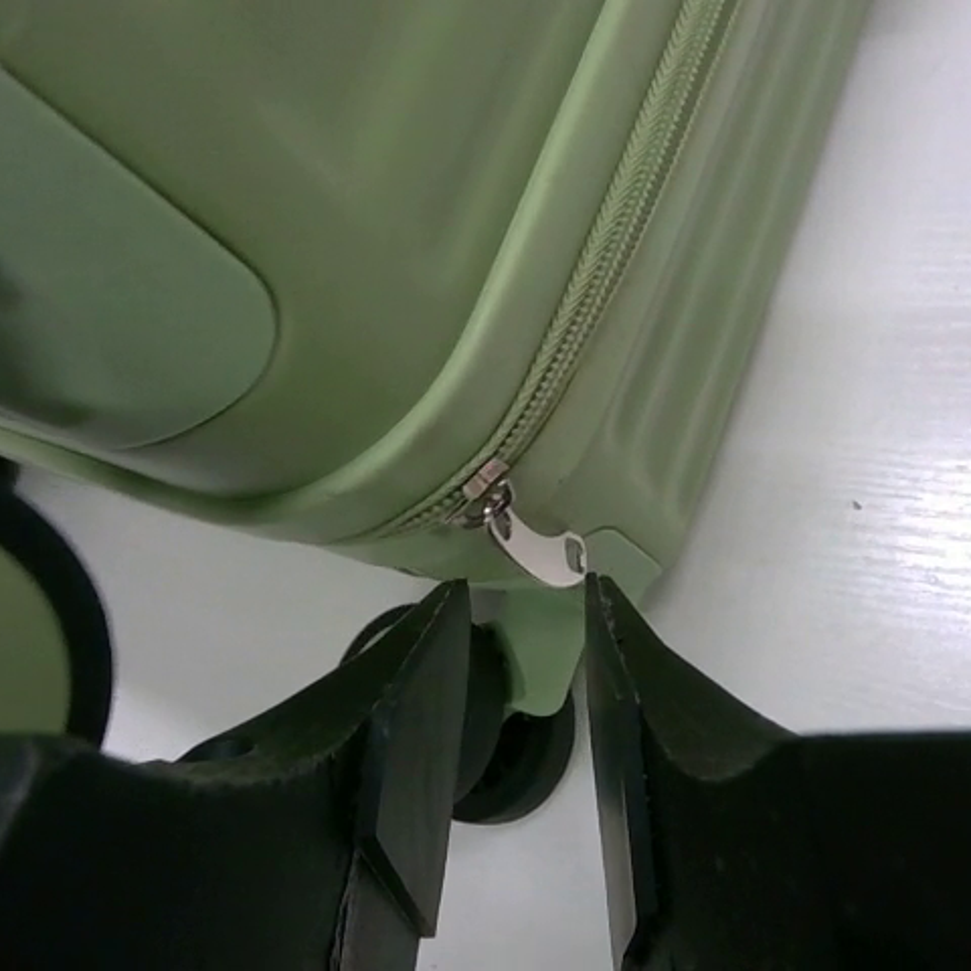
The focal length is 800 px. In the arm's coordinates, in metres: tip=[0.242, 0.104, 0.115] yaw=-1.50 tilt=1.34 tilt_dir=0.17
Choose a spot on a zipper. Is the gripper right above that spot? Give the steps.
Zipper: at (476, 500)
Spot straight below the gripper: (674, 686)
Offset right in the picture ≈ -0.003 m
Offset up in the picture ≈ 0.013 m
Picture right, in the arm's axes = (cos(yaw), sin(yaw)) = (cos(-1.50), sin(-1.50)) = (0.071, -0.997)
Picture up, in the arm's axes = (-sin(yaw), cos(yaw)) = (0.997, 0.071)
Move = offset right × picture right + offset up × picture up = -0.003 × (0.071, -0.997) + 0.013 × (0.997, 0.071) = (0.013, 0.004) m
Goal = tip + move = (0.242, 0.104) + (0.013, 0.004) = (0.255, 0.108) m
Distance to move = √(0.013² + 0.004²) = 0.014 m
Lined up (within 0.02 m)? 0.014 < 0.02, so yes
